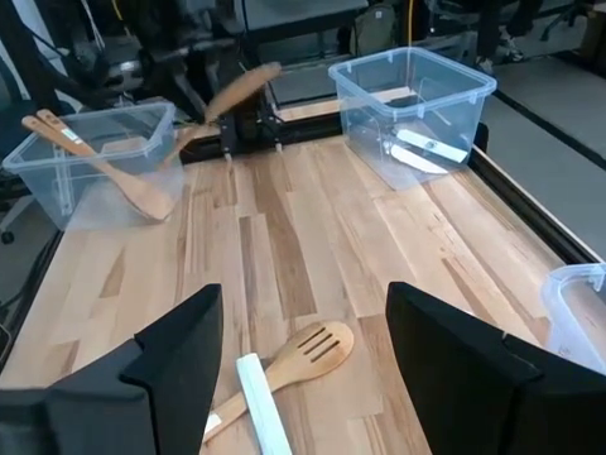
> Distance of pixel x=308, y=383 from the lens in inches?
17.3 inches
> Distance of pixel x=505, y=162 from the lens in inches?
87.7 inches
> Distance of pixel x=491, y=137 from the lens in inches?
96.2 inches
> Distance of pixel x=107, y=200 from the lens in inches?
26.4 inches
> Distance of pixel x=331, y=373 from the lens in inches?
17.6 inches
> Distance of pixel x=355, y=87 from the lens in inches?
26.8 inches
